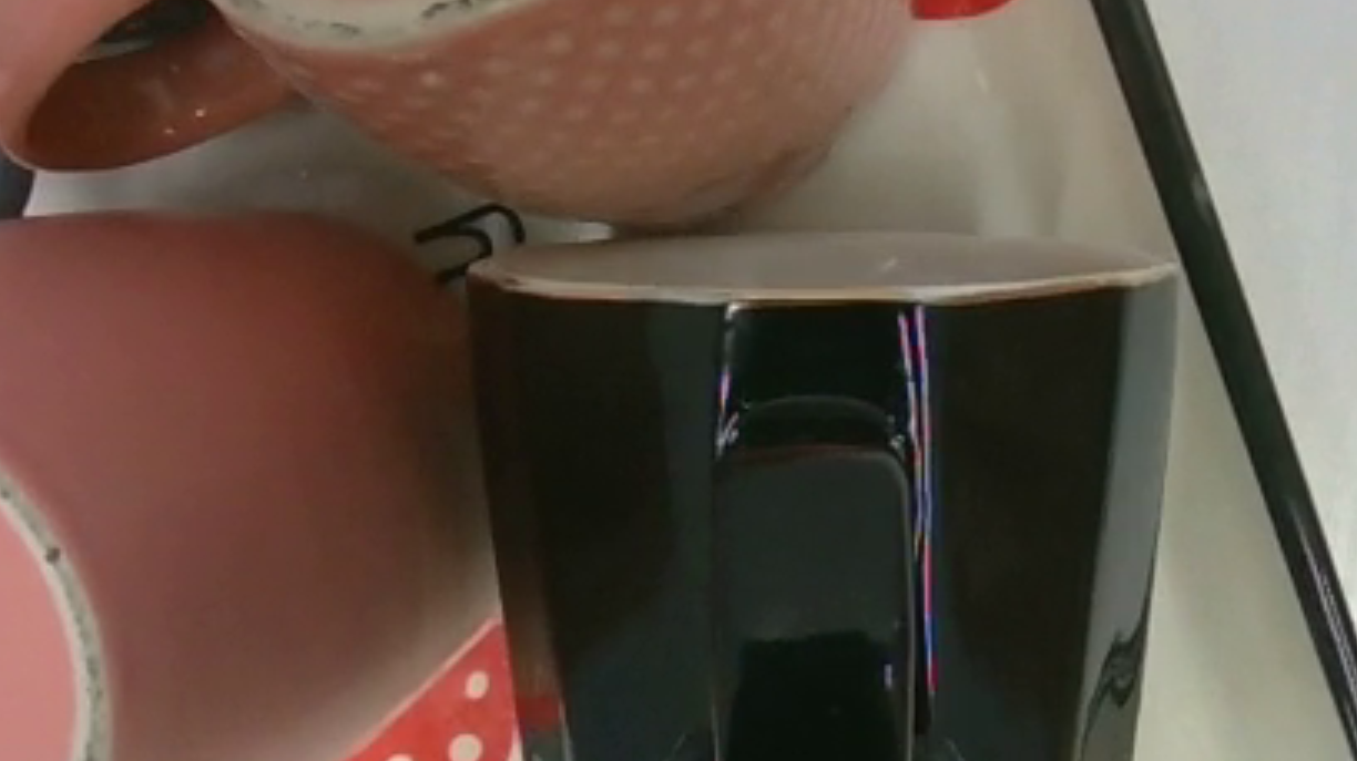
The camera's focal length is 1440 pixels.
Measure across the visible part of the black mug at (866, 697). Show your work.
Real size ≈ 7.1 cm
Edges: (520, 697), (1135, 697)
Size in the image = 1135 - 520 = 615 px
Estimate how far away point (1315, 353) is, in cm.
21.5
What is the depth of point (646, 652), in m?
0.151
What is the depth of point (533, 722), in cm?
16.6
